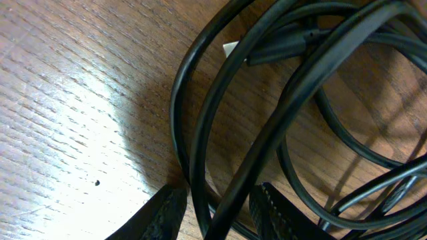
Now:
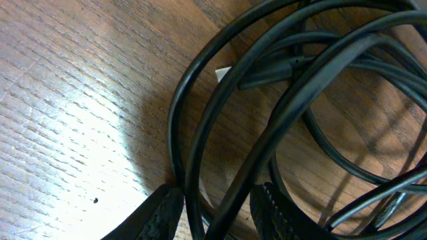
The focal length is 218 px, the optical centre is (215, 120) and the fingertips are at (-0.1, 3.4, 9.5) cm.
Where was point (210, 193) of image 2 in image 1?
[216, 176]
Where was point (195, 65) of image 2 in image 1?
[202, 38]
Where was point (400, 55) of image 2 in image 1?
[421, 30]
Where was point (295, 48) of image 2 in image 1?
[309, 20]
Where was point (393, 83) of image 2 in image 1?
[411, 61]
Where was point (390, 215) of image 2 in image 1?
[398, 200]
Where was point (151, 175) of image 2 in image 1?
[155, 157]
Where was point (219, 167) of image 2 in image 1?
[226, 148]
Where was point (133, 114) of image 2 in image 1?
[135, 91]
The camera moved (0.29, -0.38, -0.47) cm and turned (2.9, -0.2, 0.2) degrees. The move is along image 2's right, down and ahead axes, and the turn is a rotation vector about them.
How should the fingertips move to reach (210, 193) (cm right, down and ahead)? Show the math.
Same point in image 1: (216, 176)
Lens distortion: small
Corrected for the turn = (216, 176) rotated by (-2.9, 0.2, -0.2) degrees = (217, 188)
Disparity in x = 217 − 210 = 7 px, too small to triangulate
Estimated depth ≈ 9.9 cm
Right of the camera = (x − centre x) × depth ÷ focal length = (210 − 215) × 9.9 ÷ 218 = -0.2 cm
Down from the camera = (y − centre y) × depth ÷ focal length = (193 − 120) × 9.9 ÷ 218 = 3.3 cm
From the fingertips = (right, down, depth) − fingertips = (-0.2, 3.3, 9.9) − (-0.1, 3.4, 9.5) = (-0.1, -0.1, 0.4) cm
Would closing now pinch that exact spot? yes
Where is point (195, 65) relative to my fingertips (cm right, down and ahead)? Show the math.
Same point in image 1: (202, 38)
Lens distortion: small
Corrected for the turn = (202, 38) rotated by (-2.9, 0.2, -0.2) degrees = (203, 50)
Disparity in y = 50 − 65 = -15 px
Pixels from centre = 50 − 120 = -70 px
Depth = (focal length × move down − pixels from centre × move ahead) ÷ disparity = (218 × (-0.38) − (-70) × (-0.47)) ÷ (-15) = (-82.84 − 32.9) ÷ (-15) = -115.74 ÷ (-15) = 7.7 cm
Right of the camera = (x − centre x) × depth ÷ focal length = (195 − 215) × 7.7 ÷ 218 = -0.7 cm
Down from the camera = (y − centre y) × depth ÷ focal length = (65 − 120) × 7.7 ÷ 218 = -1.9 cm
From the fingertips = (right, down, depth) − fingertips = (-0.7, -1.9, 7.7) − (-0.1, 3.4, 9.5) = (-0.6, -5.3, -1.8) cm
Would closing now pinch that exact spot? no
